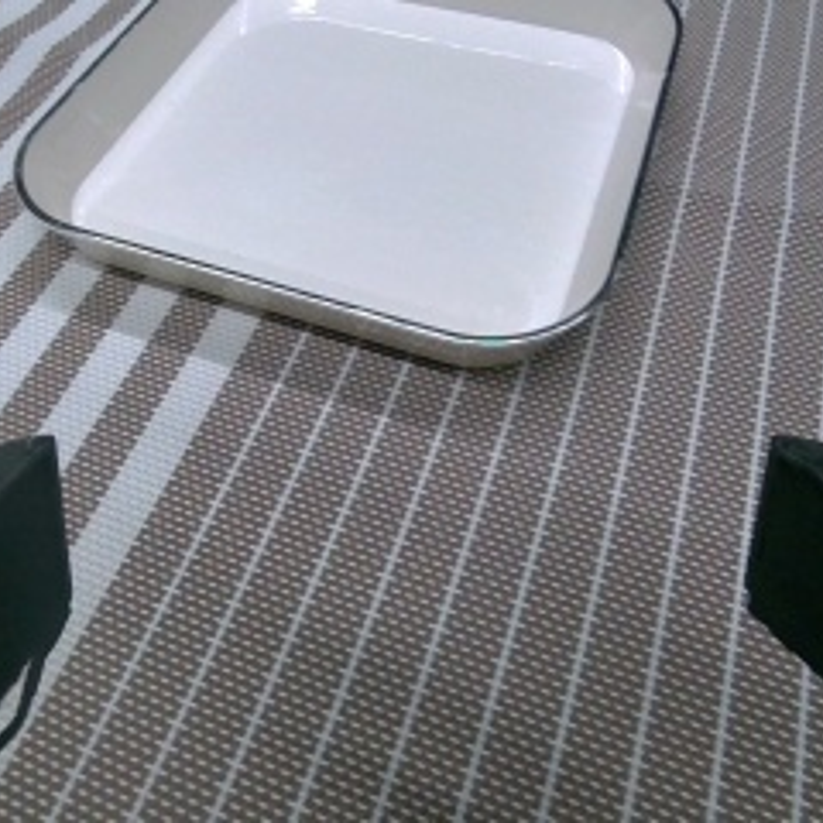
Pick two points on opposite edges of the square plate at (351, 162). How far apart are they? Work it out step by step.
Actual size ≈ 15.7 cm
Edges: (18, 183), (636, 183)
Size in pixels = 636 − 18 = 618 px
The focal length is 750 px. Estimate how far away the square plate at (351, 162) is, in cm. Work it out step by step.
Depth = focal length × actual size / size in pixels = 750 × 15.7 / 618 = 19.1 cm
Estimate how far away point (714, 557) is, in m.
0.145
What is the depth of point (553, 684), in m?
0.134
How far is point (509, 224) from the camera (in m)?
0.193
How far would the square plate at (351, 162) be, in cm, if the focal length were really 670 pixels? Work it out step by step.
Depth = focal length × actual size / size in pixels = 670 × 15.7 / 618 = 17.0 cm
